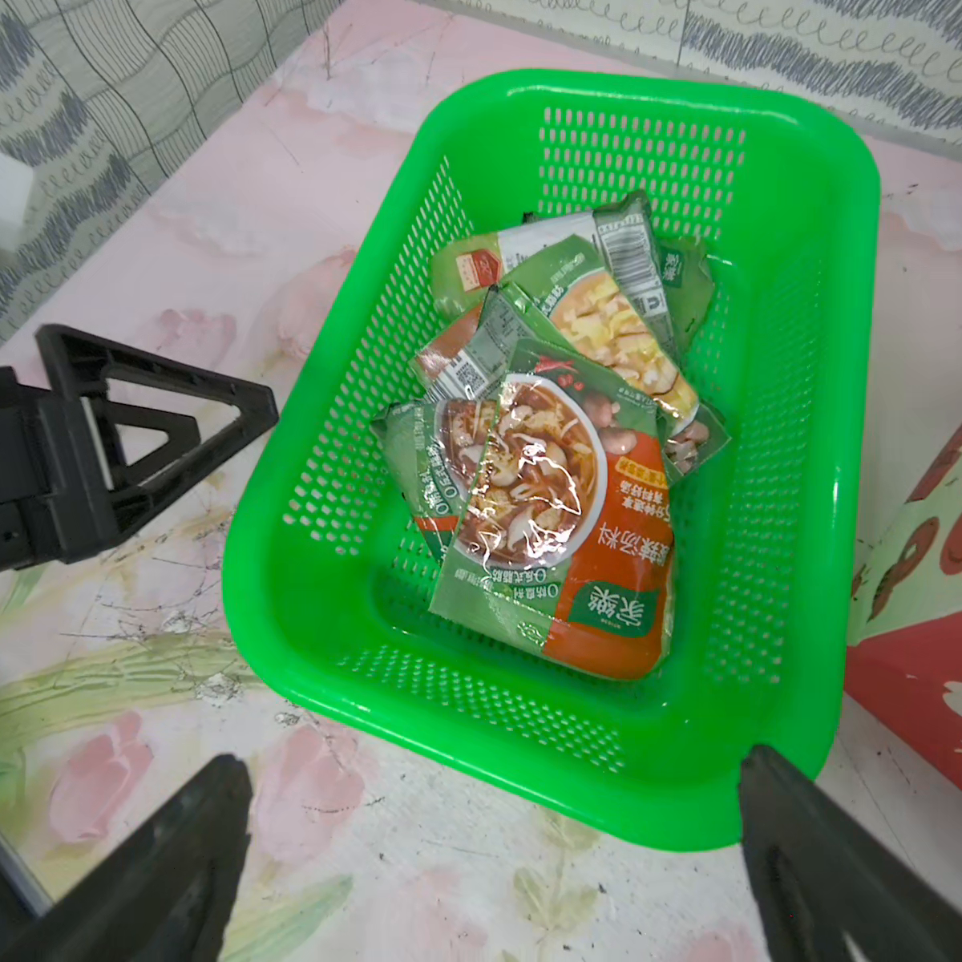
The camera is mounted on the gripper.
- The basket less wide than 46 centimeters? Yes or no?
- Yes.
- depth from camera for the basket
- Around 34 centimeters.
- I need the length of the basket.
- Around 37 centimeters.
